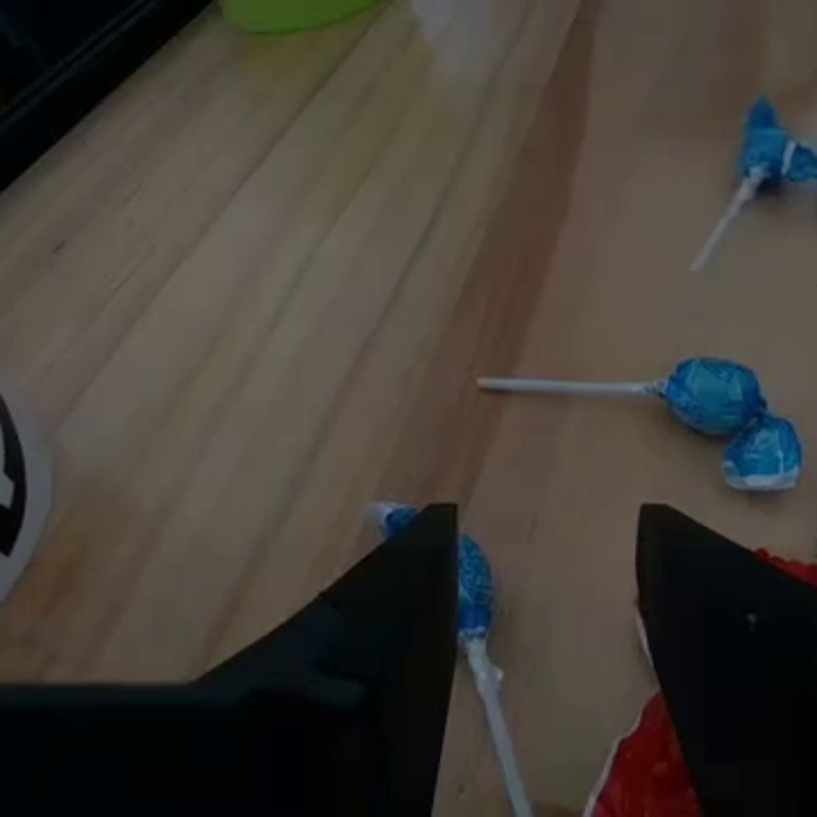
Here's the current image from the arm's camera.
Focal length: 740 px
Moving the small blue-wrapped lollipop at 709,393 the least distance sideways to touch a side border, which border, right or left, would it touch? Answer: right
Pulling a blind down over this picture from the top, which disappears first: the white stick at 489,688 or the small blue-wrapped lollipop at 709,393? Answer: the small blue-wrapped lollipop
Going left to right through the image, is the white stick at 489,688 the first of the small blue-wrapped lollipop at 709,393 and the white stick at 489,688 you would count? Answer: yes
